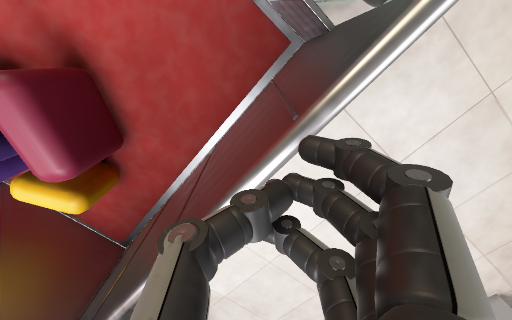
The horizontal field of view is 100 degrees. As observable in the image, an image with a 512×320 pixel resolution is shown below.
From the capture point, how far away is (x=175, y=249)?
0.081 meters

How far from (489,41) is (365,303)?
1240 mm

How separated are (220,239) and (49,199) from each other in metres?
0.612

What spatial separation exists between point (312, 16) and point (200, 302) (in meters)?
0.391

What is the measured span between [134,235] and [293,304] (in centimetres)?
124.7

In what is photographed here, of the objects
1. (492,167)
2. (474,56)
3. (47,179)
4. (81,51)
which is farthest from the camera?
(492,167)

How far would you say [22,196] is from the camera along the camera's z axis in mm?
489

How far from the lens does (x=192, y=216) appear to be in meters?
0.258

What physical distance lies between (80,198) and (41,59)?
1.161 feet

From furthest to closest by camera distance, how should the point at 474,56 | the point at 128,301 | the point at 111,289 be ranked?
the point at 474,56 > the point at 111,289 > the point at 128,301

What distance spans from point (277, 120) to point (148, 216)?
681mm

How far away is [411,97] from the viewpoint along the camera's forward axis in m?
0.907

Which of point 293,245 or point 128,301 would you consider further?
point 128,301

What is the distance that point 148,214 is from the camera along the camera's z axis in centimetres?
73.3

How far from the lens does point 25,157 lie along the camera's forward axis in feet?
1.327

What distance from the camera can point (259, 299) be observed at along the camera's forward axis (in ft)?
4.866

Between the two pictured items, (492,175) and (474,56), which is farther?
(492,175)

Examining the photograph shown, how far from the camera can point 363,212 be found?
0.091 metres

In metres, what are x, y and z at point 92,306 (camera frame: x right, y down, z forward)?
(-0.355, 0.318, 0.469)

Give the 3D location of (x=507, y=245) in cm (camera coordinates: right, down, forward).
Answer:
(145.2, 49.4, 124.6)

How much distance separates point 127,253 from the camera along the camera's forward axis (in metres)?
0.617

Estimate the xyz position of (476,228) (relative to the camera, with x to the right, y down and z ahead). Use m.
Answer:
(1.223, 0.380, 1.196)

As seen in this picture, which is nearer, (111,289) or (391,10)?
(391,10)
